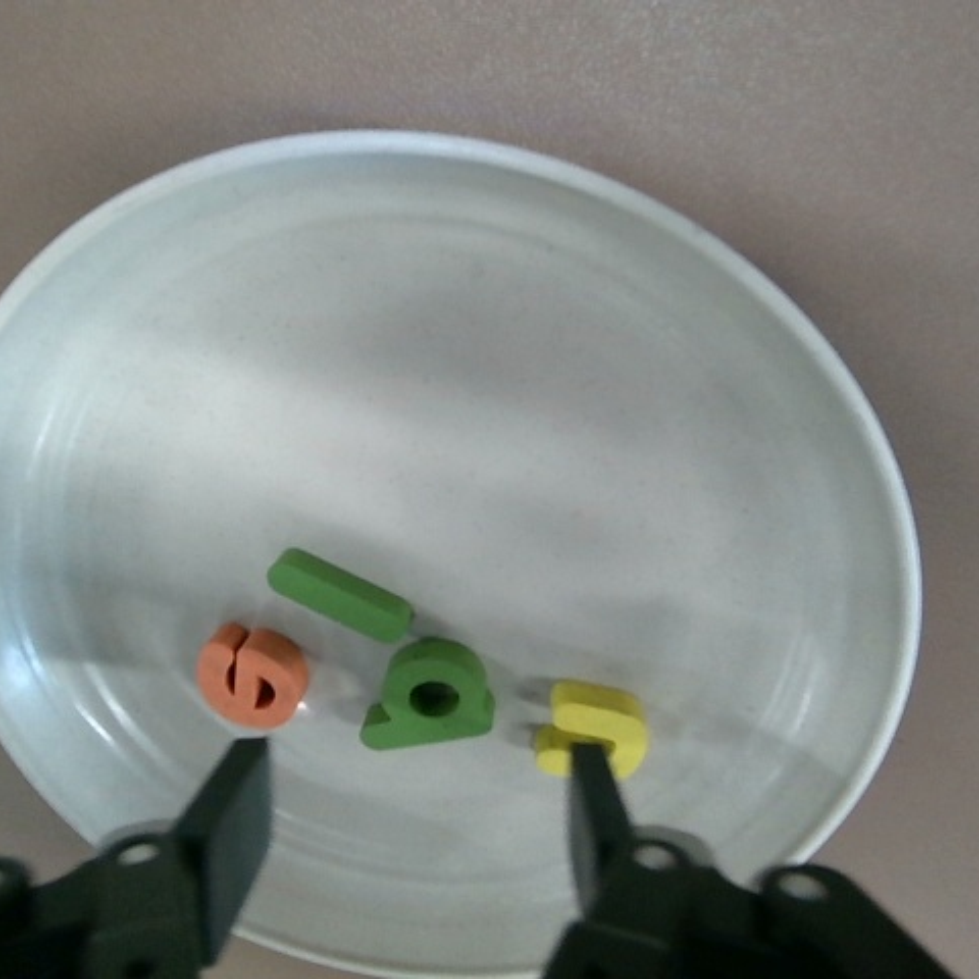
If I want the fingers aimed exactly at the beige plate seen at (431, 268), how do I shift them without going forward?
Move 2mm right and 103mm up to align with the beige plate seen at (431, 268).
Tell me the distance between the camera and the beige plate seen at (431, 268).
About 148mm.
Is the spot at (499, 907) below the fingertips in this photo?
Yes.
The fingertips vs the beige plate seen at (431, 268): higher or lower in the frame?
The fingertips are lower in the frame.
